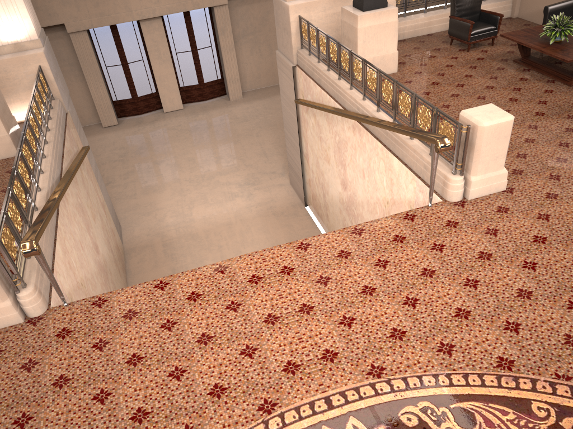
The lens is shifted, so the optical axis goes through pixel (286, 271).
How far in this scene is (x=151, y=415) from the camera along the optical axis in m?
3.50

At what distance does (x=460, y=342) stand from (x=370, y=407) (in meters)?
0.90

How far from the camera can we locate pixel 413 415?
3.29m

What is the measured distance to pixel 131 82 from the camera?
48.7 ft

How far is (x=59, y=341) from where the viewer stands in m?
4.15

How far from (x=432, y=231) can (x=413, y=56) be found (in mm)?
5088

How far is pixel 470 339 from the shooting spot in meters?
3.72

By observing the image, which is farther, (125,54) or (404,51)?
(125,54)

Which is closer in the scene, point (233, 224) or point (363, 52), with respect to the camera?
point (363, 52)

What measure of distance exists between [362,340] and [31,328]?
286cm

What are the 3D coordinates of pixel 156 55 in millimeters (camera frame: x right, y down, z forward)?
(-3772, -6300, 14356)

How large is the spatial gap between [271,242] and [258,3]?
8.93 meters

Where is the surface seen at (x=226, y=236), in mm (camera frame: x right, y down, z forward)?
(-1228, -722, 10159)

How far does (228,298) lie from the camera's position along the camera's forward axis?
4338 millimetres

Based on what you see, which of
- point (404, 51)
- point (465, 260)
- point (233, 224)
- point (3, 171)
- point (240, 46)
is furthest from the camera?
point (240, 46)

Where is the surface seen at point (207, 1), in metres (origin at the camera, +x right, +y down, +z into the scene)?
(-2.20, -7.50, 13.71)

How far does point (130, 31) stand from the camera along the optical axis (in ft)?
46.1

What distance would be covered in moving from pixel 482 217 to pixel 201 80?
12.7m

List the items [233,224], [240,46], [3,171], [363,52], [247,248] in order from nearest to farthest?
1. [3,171]
2. [363,52]
3. [247,248]
4. [233,224]
5. [240,46]

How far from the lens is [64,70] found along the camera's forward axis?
1428 centimetres

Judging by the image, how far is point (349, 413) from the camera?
132 inches

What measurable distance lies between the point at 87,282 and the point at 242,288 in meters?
2.72

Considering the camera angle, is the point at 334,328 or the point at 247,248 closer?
the point at 334,328
